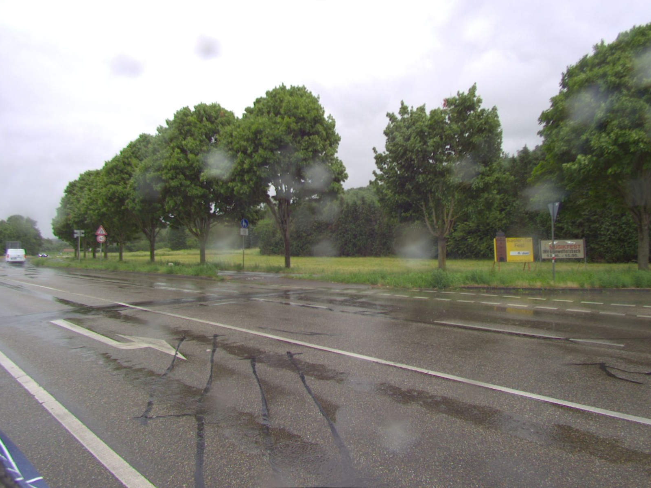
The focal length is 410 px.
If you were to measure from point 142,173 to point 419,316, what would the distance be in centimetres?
2160

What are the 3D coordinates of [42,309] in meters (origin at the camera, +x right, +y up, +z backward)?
(-6.96, -1.57, -9.95)

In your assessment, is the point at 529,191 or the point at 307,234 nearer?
the point at 529,191

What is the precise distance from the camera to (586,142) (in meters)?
19.4

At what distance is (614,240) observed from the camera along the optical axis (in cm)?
3738

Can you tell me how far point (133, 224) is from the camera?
43242mm

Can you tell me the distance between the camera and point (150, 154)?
30399mm

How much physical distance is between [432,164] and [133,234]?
36813 millimetres

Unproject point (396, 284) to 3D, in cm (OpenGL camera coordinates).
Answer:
(283, -157, -1619)

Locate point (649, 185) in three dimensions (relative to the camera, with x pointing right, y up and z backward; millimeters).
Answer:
(15135, 2655, -19059)

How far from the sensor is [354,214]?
2398 inches

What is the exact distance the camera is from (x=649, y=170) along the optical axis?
19.0 m

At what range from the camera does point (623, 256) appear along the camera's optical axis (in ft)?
117

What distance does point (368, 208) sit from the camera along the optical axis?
58933 mm

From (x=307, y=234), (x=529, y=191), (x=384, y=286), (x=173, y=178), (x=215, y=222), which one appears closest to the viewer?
(x=384, y=286)

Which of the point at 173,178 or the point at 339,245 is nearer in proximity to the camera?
the point at 173,178

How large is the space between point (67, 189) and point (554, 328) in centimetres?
6447

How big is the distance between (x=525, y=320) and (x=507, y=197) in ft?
85.2

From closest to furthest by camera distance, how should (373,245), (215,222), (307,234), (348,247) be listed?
(215,222)
(373,245)
(348,247)
(307,234)

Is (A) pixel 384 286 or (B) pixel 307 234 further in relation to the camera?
(B) pixel 307 234

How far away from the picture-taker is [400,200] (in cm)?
2055

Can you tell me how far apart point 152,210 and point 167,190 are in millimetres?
11675

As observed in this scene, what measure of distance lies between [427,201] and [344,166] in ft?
18.4
